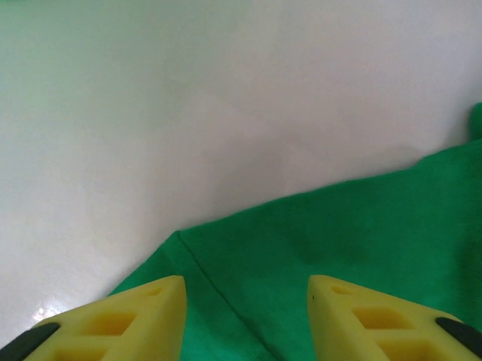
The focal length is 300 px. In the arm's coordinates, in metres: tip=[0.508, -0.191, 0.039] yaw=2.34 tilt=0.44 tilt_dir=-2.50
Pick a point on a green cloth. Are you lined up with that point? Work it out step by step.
Green cloth: at (397, 233)
Going straight down, the gripper lands at: (244, 278)
Error right in the image ≈ 0.054 m
Error up in the image ≈ 0.014 m
Image right, in the arm's axes = (cos(yaw), sin(yaw)) = (cos(2.34), sin(2.34)) = (-0.696, 0.718)
Image up, in the arm's axes = (-sin(yaw), cos(yaw)) = (-0.718, -0.696)
Move = error right × image right + error up × image up = 0.054 × (-0.696, 0.718) + 0.014 × (-0.718, -0.696) = (-0.048, 0.029) m
Goal = tip + move = (0.508, -0.191) + (-0.048, 0.029) = (0.460, -0.162) m
Length of the move = √((-0.048)² + 0.029²) = 0.056 m
Lined up (within 0.02 m)? 0.056 ≥ 0.02, so no
